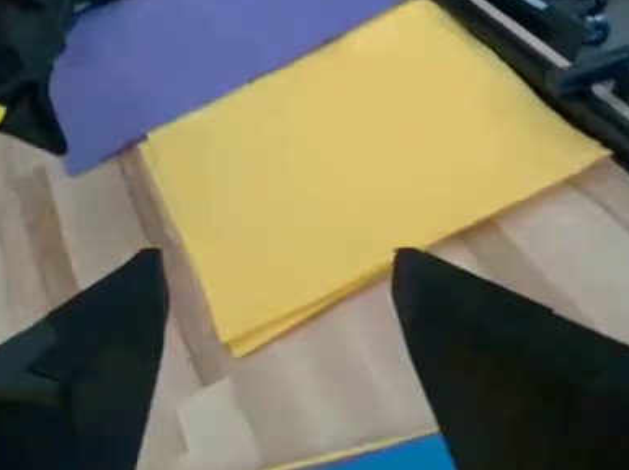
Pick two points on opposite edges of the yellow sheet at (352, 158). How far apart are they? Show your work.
Physical size ≈ 31.0 cm
Edge pixels: (188, 249), (512, 71)
Size in pixels = sqrt((512 - 188)^2 + (249 - 71)^2) = 370 px
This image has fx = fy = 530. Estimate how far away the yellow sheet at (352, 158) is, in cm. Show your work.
Distance from the camera = focal length * physical size / size in pixels = 530 * 31.0 / 370 = 44.4 cm
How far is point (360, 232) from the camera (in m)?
0.402
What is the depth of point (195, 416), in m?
0.362
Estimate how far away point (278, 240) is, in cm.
41.7
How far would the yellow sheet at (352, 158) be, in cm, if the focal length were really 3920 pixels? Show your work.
Distance from the camera = focal length * physical size / size in pixels = 3920 * 31.0 / 370 = 328.4 cm
